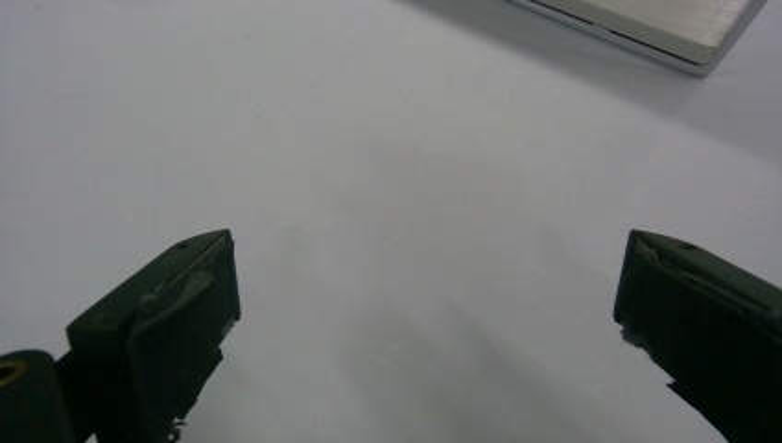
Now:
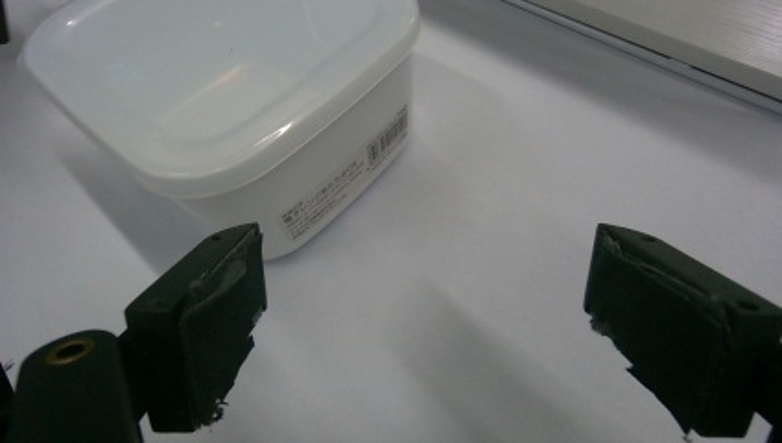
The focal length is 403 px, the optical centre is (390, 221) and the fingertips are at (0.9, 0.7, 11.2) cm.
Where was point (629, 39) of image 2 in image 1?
[558, 8]
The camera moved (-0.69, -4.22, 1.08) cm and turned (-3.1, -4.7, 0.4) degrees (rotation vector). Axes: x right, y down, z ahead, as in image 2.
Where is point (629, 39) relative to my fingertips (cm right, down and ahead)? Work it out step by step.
In image 1: (558, 8)
Lens distortion: small
Corrected for the turn = (558, 8) rotated by (3.1, 4.7, -0.4) degrees = (603, -31)
Disparity in y = -31 - 39 = -70 px
Pixels from centre = -31 - 221 = -252 px
Depth = (focal length · move down - pixels from centre · move ahead) / disparity = (403 · (-4.22) - (-252) · 1.08) / (-70) = (-1700.66 - (-272.16)) / (-70) = -1428.5 / (-70) = 20.4 cm
Right of the camera ≈ 12.3 cm
Down from the camera ≈ -9.3 cm
From the fingertips = (right, down, depth) - fingertips = (12.3, -9.3, 20.4) - (0.9, 0.7, 11.2) = (11.4, -10.0, 9.2) cm
If I closed now, would that point be between the fingertips? no
